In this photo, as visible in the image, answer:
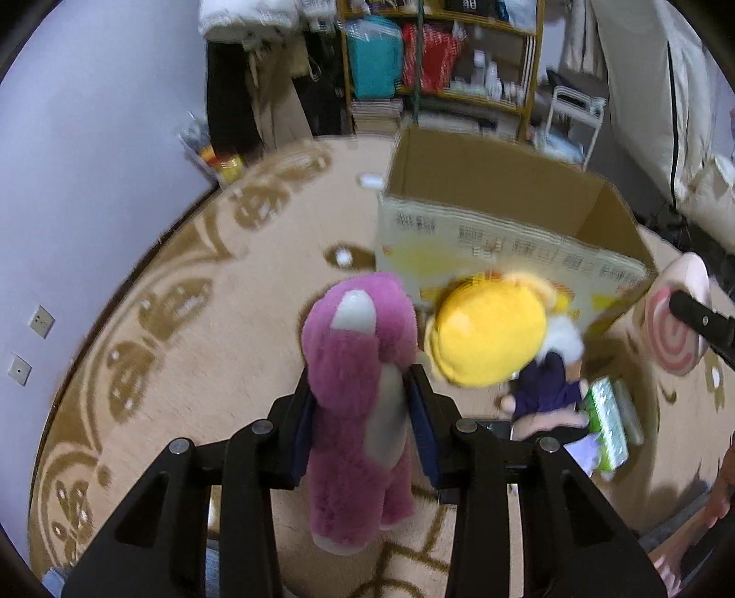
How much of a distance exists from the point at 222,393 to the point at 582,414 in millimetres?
293

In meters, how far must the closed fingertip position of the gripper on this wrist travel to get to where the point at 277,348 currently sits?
0.133

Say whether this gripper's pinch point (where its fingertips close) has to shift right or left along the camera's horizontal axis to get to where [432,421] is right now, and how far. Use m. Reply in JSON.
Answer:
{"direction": "right", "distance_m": 0.021}

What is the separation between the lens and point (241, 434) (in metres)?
0.069

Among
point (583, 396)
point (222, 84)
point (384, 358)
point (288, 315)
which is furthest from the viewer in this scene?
point (222, 84)

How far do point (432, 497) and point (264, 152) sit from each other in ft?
3.923

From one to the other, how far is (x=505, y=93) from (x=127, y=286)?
1645 millimetres

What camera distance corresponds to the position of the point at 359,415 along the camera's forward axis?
0.294 ft

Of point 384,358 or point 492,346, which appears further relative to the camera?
point 492,346

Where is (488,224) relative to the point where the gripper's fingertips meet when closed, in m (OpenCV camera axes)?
(0.082, -0.084, 0.037)

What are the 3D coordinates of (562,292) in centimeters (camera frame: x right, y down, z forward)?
(16.9, -0.7, 19.8)

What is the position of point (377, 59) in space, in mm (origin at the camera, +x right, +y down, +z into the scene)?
(49, -817, 703)

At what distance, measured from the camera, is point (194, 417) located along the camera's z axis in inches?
7.76

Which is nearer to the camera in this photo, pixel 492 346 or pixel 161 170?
pixel 492 346

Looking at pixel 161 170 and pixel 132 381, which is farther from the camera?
pixel 161 170

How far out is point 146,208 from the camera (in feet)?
2.678

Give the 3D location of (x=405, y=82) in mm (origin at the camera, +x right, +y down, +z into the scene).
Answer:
(153, -788, 793)

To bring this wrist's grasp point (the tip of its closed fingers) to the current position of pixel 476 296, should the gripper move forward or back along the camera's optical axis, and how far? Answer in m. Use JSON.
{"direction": "forward", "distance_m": 0.059}

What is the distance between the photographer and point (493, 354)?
18.9cm

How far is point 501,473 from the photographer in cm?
5.4

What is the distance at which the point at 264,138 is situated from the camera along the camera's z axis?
3.092 feet

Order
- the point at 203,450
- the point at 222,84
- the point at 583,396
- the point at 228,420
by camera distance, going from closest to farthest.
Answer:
the point at 203,450 < the point at 583,396 < the point at 228,420 < the point at 222,84

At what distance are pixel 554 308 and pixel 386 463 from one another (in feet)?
0.653

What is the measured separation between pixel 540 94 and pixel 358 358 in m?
1.072

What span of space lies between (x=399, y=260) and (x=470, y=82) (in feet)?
3.475

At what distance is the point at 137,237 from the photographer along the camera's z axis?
0.827 m

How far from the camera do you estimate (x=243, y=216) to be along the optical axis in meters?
0.365
